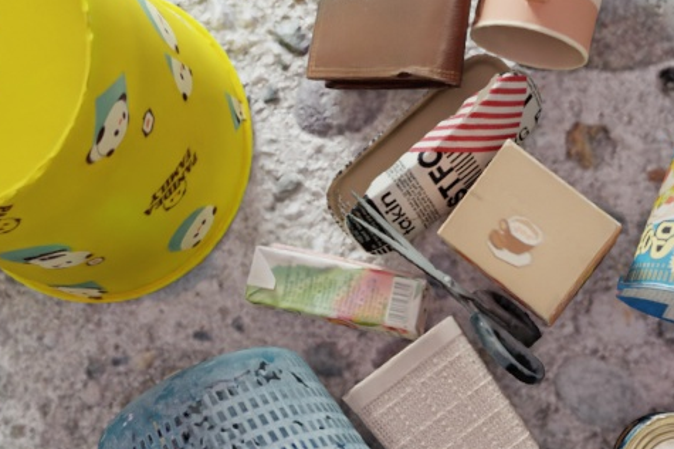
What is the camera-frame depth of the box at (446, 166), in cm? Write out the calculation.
Opposite edges: (350, 235), (527, 75)
Real span across the view ~ 16.5 cm
Span in the image = sqrt((527 - 350)**2 + (235 - 75)**2) = 239 px
Focal length ~ 1300 px
Distance from the camera = focal length * real span / span in the image = 1300 * 16.5 / 239 = 89.7 cm
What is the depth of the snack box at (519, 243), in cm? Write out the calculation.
Opposite edges: (468, 189), (587, 280)
Real span across the view ~ 10.0 cm
Span in the image = sqrt((587 - 468)**2 + (280 - 189)**2) = 150 px
Distance from the camera = focal length * real span / span in the image = 1300 * 10.0 / 150 = 86.7 cm
